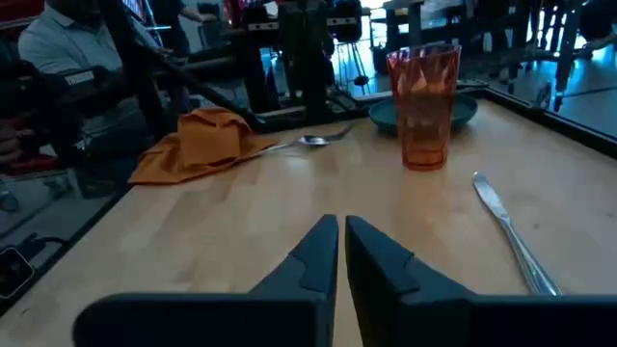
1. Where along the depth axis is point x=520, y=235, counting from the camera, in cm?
29.9cm
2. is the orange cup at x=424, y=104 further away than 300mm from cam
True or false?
true
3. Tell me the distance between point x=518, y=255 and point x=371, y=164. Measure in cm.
25.3cm
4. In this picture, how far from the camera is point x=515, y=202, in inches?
13.6in
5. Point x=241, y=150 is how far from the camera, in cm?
63.3cm
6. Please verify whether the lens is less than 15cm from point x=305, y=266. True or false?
true
